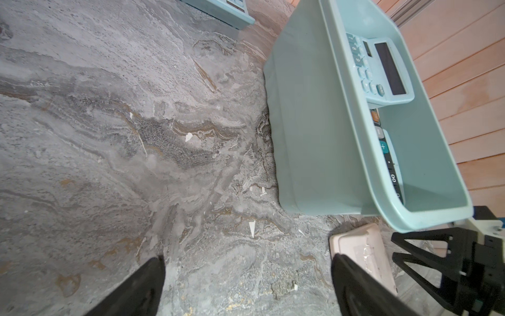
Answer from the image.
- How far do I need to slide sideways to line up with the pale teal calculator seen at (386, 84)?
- Right 0.202 meters
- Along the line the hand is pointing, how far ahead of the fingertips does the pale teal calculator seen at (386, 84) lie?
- ~0.214 meters
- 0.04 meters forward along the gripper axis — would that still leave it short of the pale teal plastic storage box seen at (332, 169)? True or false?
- True
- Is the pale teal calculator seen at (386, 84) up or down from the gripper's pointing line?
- Up
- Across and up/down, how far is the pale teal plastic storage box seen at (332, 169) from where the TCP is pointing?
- Right 0.078 meters and up 0.008 meters
